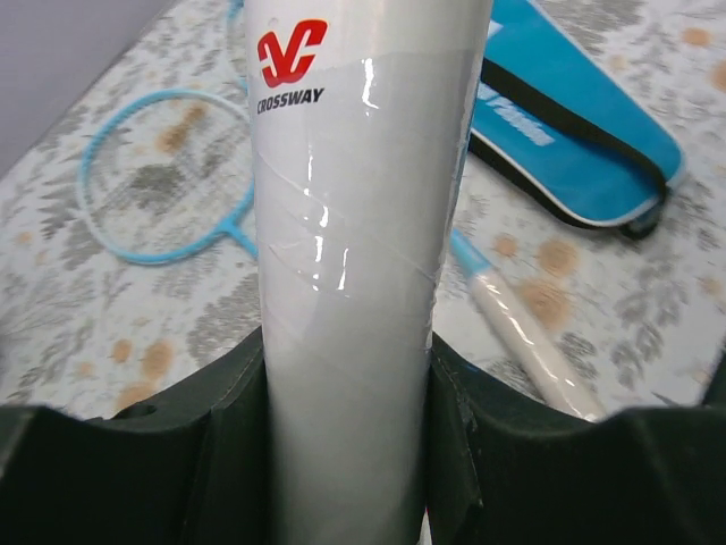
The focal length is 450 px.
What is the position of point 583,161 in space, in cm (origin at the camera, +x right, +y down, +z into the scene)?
(17.4, -8.7, 33.4)

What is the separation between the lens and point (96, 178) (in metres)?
0.486

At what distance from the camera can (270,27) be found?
9.0 cm

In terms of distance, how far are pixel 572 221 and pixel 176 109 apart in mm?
432

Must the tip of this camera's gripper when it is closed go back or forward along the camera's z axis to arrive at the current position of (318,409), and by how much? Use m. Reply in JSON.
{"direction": "back", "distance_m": 0.056}

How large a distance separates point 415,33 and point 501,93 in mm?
342

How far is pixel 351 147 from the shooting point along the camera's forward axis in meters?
0.085

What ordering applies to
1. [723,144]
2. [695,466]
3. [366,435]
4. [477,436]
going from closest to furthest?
[695,466] < [477,436] < [366,435] < [723,144]

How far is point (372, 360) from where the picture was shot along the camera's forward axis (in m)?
0.092

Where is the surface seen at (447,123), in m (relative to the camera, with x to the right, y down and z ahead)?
(0.019, -0.031, 0.091)

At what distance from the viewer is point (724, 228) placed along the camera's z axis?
12.25 inches

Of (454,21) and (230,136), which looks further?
(230,136)

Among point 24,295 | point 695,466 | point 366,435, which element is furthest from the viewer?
point 24,295

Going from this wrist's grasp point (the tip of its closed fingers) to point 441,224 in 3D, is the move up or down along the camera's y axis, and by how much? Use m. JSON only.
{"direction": "up", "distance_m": 0.029}

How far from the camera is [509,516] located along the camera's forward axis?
6.1 cm

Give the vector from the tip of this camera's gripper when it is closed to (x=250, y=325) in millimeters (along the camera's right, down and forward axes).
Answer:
(-84, 22, 218)

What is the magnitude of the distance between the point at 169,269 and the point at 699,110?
18.49 inches

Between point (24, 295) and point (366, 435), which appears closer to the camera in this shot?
point (366, 435)

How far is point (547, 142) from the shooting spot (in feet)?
1.145

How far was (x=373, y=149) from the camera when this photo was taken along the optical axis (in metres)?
0.086

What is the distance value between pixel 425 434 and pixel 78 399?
0.375 meters

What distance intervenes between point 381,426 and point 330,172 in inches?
2.12

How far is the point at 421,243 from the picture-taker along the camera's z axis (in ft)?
0.303

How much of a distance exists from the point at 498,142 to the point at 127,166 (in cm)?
38.5

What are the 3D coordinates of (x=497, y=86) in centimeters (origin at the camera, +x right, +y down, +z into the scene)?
(12.5, -16.6, 38.7)

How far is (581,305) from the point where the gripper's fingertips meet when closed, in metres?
0.230

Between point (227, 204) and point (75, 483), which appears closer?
point (75, 483)
